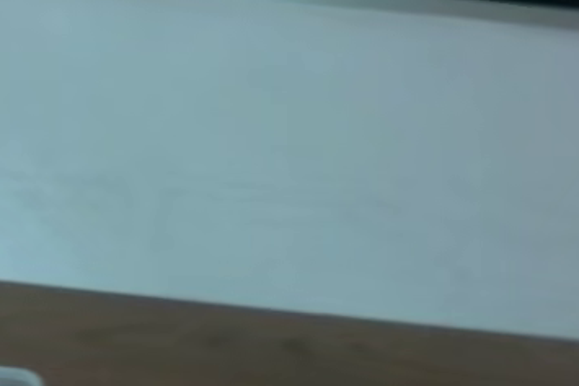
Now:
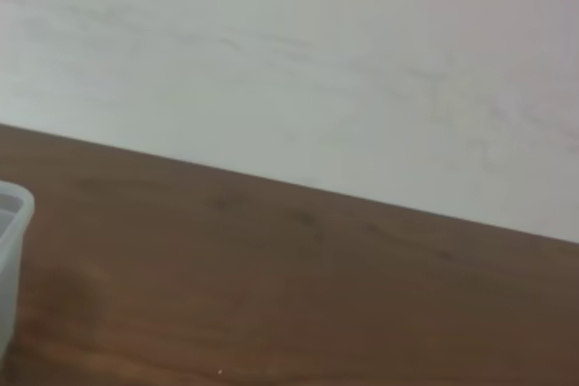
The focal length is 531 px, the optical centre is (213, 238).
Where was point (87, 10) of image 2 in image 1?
[80, 179]
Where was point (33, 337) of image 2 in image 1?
out of view
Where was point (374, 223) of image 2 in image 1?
[362, 343]
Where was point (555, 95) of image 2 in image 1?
[508, 208]
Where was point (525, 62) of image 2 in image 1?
[475, 183]
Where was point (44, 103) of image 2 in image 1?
[47, 260]
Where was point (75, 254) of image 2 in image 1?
out of view
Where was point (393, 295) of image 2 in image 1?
out of view
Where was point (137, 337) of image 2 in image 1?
out of view
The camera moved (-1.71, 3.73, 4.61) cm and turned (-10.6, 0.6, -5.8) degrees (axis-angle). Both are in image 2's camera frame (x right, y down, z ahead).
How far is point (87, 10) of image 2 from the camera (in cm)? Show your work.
Match in image 1: (80, 179)
Lens distortion: small
With the camera's turn undone = (80, 179) rotated by (10.6, -0.6, 5.8) degrees = (80, 62)
Parallax in y = 62 - 10 = 52 px
Pixels from centre = 62 - 238 = -176 px
Depth = (focal length * move down - pixels from centre * move ahead) / parallax = (531 * 3.73 - (-176) * 4.61) / 52 = (1980.63 - (-811.36)) / 52 = 2791.99 / 52 = 53.7 cm
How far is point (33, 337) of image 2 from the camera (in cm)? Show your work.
Match in image 1: out of view, so can't triangulate
Estimated depth: about 33.4 cm
